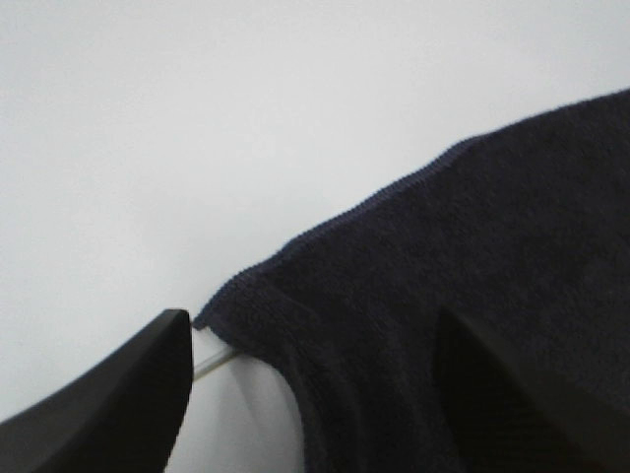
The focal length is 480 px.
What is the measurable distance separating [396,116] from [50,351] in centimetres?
17.3

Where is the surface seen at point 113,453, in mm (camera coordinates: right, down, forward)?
(-31, 37, 76)

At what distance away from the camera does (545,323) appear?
0.162m

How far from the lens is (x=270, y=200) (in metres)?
0.209

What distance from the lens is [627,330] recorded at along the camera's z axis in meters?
0.158

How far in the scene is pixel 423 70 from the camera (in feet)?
0.811

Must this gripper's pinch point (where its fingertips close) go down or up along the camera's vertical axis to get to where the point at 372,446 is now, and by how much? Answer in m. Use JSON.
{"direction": "down", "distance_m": 0.037}

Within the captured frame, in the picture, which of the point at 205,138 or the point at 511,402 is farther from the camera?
the point at 205,138

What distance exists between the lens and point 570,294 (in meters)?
0.167

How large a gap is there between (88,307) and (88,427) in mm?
131

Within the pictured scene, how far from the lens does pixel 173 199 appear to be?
21.5 centimetres

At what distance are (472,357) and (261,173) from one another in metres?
0.141

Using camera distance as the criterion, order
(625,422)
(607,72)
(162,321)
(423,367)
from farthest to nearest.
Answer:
(607,72) → (423,367) → (162,321) → (625,422)

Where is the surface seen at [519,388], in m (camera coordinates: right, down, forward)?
(0.034, 0.029, 0.081)

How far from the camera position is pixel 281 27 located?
0.280 metres

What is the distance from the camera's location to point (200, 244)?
0.200m

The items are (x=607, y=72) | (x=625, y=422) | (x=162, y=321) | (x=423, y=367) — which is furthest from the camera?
(x=607, y=72)

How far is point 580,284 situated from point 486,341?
91mm

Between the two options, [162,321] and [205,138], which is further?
[205,138]

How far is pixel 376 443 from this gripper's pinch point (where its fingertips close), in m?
0.049

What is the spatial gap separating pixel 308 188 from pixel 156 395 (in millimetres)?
127

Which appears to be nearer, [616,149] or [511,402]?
[511,402]

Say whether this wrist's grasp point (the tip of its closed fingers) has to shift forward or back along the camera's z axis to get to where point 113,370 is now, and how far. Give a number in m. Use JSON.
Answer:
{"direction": "back", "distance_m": 0.034}

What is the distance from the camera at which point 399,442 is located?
0.476 feet

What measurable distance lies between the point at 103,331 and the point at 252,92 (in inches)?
5.37

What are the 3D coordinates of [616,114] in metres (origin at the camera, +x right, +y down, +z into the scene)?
(0.130, -0.043, 0.210)

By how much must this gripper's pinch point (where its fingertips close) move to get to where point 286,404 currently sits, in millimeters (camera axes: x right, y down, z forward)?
(-9, 31, 40)
